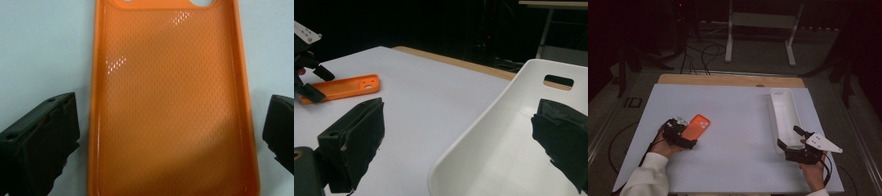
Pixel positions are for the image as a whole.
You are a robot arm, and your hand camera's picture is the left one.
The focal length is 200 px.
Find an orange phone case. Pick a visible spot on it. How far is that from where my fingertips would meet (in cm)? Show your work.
Where the fingertips would meet: at (169, 108), depth ≈ 11.4 cm
Orange phone case: at (171, 99), depth ≈ 10.3 cm
Forward = object depth - fingertip depth = 10.3 - 11.4 = -1.1 cm
Right of the fingertips ≈ 0.0 cm
Down from the fingertips ≈ -0.6 cm
Total distance = √(forward² + right² + down²) = √((-1.1)² + 0.0² + (-0.6)²) = 1.3 cm
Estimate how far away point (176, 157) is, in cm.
9.6
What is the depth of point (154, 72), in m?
0.106
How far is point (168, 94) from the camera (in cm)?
10.3
